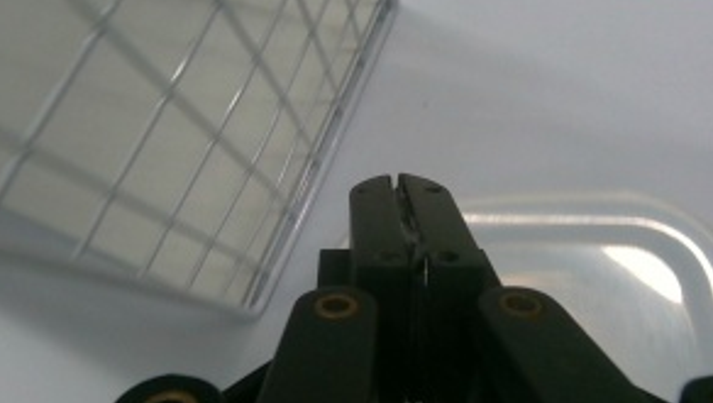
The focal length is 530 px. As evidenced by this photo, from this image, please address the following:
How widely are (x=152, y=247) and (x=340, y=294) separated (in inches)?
6.49

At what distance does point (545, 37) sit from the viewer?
0.233 meters

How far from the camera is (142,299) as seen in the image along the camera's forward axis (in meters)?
0.231

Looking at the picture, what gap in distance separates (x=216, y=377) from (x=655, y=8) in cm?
24.4

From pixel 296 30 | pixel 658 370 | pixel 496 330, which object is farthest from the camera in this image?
pixel 296 30

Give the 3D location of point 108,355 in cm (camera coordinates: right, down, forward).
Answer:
(-10.6, 6.6, 22.7)

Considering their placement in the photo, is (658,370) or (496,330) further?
(658,370)

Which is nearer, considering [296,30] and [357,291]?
[357,291]

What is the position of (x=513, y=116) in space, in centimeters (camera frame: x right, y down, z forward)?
(6.7, -3.6, 22.5)

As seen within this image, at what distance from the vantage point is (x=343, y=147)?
0.233 m

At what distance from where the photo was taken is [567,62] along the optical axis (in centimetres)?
22.8

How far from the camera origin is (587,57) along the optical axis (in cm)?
22.7

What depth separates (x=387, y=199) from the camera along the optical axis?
0.108 metres

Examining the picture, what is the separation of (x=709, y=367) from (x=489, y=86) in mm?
134

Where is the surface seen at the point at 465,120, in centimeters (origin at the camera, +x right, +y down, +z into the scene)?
(4.6, -3.5, 22.8)

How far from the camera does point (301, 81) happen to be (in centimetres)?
23.1

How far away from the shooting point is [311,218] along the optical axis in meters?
0.226

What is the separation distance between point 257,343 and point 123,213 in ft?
0.264

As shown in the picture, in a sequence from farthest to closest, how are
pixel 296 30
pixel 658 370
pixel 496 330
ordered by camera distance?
pixel 296 30 > pixel 658 370 > pixel 496 330

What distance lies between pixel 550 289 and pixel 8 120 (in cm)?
25.7

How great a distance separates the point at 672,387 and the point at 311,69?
185 mm

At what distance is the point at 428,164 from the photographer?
0.225 meters
